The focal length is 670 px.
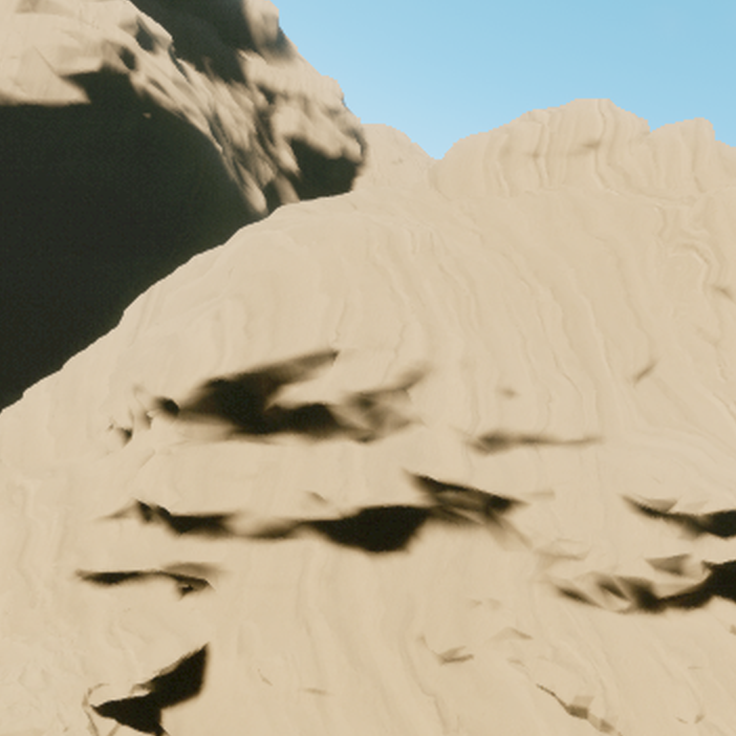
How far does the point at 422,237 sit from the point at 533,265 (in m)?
4.93

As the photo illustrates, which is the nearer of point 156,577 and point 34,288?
point 156,577

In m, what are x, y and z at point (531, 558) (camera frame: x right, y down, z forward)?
(5.35, 6.06, 21.53)

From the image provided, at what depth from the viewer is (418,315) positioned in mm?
22803

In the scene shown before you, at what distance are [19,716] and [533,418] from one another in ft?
55.8

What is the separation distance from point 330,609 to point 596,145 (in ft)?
83.7

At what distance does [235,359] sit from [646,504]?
46.8ft

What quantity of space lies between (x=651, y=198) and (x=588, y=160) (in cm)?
423

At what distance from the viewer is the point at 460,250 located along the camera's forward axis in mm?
26499

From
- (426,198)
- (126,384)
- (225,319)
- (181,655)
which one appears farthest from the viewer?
(426,198)

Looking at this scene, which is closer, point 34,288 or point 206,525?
point 206,525

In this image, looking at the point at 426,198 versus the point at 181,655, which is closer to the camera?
the point at 181,655

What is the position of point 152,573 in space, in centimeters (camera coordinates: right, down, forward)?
(-760, 730, 2574)

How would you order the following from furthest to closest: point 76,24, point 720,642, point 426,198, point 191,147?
point 191,147 → point 76,24 → point 426,198 → point 720,642

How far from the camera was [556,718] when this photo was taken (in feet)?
63.5

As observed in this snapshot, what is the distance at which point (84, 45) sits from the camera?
55.6 metres

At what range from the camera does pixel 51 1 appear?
5546 cm

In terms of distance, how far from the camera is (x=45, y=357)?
59.4m

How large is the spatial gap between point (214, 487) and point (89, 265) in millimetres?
44932

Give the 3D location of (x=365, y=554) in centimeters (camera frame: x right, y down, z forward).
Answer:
(6, 626, 2341)

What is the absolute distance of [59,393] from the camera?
34448 millimetres

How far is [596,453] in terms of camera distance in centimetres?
2223

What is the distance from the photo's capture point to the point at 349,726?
2043cm
